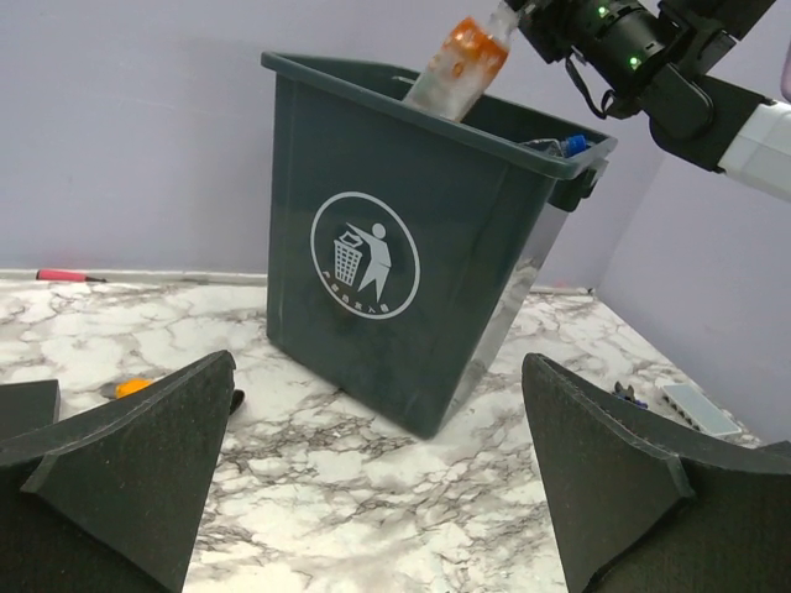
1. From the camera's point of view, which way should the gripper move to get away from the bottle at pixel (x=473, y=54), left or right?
Left
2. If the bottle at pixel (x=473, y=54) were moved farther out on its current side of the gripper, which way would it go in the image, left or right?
Right
